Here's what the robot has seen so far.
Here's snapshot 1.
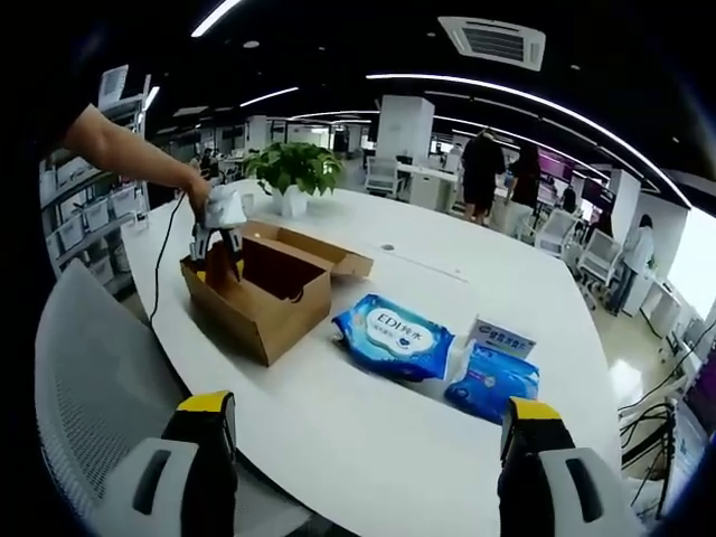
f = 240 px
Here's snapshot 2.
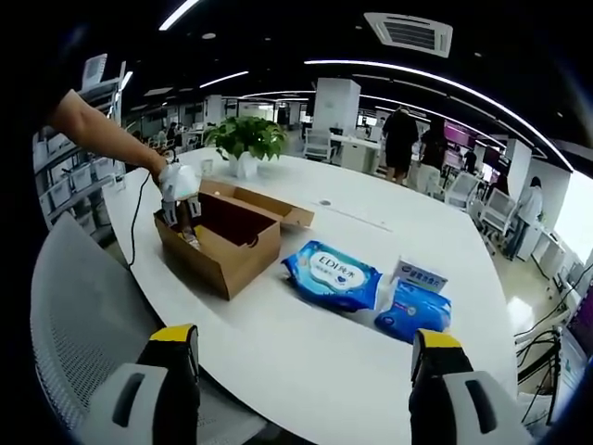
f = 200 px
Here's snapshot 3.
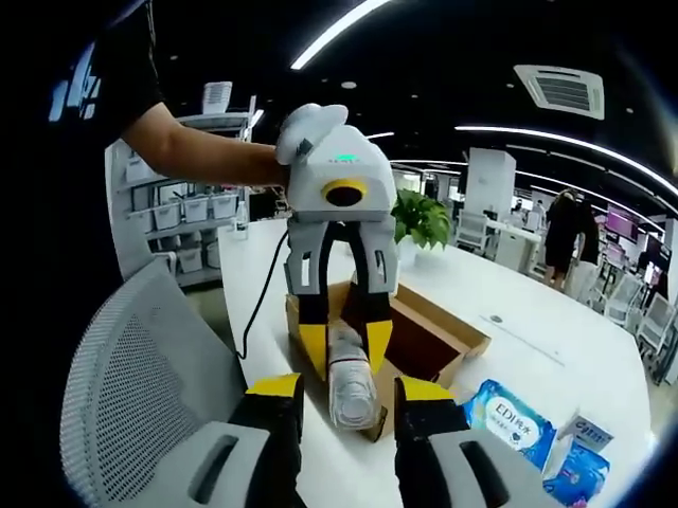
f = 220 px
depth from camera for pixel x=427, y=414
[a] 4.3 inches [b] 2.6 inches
[b] 2.6 inches
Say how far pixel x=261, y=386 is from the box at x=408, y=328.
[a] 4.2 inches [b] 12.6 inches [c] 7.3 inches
[b] 12.6 inches
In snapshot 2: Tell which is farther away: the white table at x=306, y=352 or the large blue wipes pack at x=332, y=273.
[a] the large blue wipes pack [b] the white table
[a] the large blue wipes pack
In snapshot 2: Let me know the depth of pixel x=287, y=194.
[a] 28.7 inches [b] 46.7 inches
[a] 28.7 inches
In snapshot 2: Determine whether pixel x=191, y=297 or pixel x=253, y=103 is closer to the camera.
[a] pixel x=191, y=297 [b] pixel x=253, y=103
[a] pixel x=191, y=297
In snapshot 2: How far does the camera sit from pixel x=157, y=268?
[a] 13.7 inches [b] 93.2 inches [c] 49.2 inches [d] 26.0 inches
[a] 13.7 inches
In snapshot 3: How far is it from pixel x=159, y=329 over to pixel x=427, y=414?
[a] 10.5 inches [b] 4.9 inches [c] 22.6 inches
[a] 10.5 inches
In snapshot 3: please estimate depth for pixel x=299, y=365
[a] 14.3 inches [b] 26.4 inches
[a] 14.3 inches
